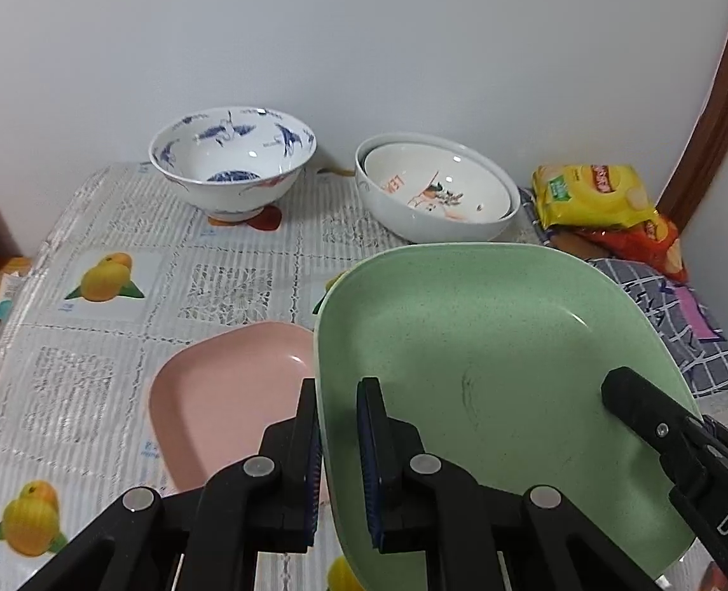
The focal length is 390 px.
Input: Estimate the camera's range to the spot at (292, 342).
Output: 30.3 cm
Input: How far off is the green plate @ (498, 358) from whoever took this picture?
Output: 15.7 cm
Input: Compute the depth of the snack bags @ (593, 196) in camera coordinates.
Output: 45.4 cm
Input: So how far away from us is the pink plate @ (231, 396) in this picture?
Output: 27.3 cm
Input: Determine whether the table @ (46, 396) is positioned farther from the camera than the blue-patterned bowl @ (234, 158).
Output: nope
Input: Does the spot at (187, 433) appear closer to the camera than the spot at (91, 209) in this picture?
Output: yep
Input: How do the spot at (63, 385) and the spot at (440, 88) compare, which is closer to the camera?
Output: the spot at (63, 385)
